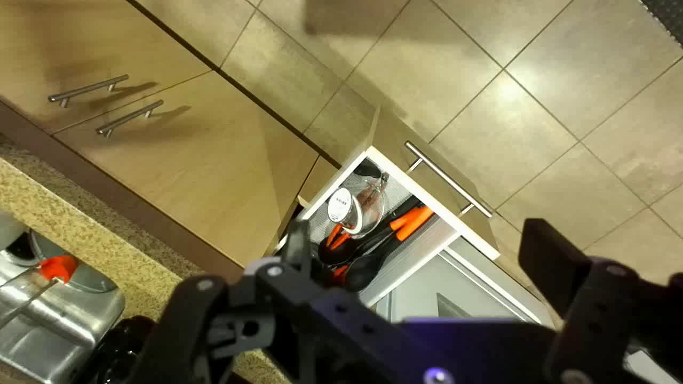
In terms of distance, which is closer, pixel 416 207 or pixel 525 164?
pixel 416 207

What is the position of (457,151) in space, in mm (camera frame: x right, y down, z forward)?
(410, -148, 1421)

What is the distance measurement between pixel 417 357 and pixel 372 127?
70.7cm

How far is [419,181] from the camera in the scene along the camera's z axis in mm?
665

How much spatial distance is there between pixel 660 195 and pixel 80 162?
5.628ft

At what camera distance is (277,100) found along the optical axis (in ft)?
4.640

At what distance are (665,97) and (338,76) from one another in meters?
1.049

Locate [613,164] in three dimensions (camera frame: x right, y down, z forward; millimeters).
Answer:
(931, -99, 1354)

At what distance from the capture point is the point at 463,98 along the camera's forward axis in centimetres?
133.5

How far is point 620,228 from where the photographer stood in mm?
1448

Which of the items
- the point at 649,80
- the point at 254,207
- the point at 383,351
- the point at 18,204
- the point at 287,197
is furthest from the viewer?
the point at 649,80

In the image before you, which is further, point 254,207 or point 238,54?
point 238,54

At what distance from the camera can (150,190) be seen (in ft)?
2.375

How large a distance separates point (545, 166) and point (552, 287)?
55.95 inches

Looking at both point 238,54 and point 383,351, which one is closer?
point 383,351

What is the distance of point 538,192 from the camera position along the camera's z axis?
1.441 meters

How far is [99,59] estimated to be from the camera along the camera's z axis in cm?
92.7

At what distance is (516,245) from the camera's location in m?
1.509

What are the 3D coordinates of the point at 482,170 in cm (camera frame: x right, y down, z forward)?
(50.7, -8.2, 143.9)

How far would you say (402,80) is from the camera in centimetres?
133.4

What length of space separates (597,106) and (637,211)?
0.438 meters

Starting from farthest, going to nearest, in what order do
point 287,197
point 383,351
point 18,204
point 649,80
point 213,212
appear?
point 649,80 → point 287,197 → point 213,212 → point 18,204 → point 383,351

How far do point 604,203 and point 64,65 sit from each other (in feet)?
5.483
